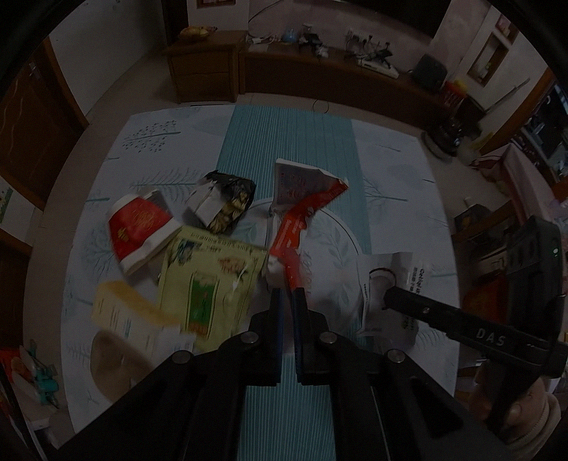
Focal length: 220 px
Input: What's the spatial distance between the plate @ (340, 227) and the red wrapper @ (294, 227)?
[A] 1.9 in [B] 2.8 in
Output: [B] 2.8 in
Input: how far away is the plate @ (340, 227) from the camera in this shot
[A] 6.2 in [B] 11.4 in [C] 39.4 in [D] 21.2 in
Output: [B] 11.4 in
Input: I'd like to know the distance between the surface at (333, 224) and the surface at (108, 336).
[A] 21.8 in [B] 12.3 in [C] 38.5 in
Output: [B] 12.3 in
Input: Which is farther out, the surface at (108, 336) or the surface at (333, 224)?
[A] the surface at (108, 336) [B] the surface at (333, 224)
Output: [B] the surface at (333, 224)
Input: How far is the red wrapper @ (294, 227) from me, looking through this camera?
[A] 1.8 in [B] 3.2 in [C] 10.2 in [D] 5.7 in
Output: [C] 10.2 in
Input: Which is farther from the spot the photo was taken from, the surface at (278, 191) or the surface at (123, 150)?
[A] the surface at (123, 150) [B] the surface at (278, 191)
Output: [A] the surface at (123, 150)
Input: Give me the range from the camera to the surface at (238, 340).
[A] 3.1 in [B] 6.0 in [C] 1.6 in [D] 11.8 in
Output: [A] 3.1 in
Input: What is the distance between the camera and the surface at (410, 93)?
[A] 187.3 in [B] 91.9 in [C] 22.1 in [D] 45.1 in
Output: [D] 45.1 in
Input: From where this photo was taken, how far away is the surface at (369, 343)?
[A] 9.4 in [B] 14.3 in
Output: [A] 9.4 in
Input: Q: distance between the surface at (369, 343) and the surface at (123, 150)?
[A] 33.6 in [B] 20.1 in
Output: [B] 20.1 in
